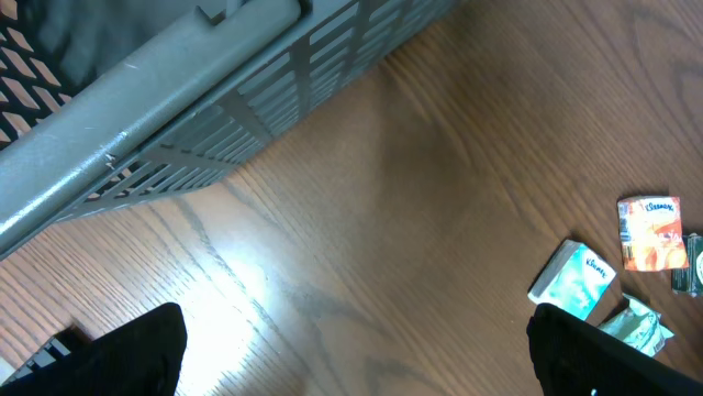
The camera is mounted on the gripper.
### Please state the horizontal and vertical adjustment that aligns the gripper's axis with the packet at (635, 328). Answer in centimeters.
right: 29.8; down: 21.5

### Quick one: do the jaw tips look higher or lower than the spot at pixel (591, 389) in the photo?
higher

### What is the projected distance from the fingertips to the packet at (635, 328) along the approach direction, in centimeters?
20.5

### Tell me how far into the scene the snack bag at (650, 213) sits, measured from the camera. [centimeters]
35.3

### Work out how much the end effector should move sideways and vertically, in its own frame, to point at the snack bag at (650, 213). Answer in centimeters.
right: 29.7; down: 9.7

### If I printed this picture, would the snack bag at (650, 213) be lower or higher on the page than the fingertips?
higher

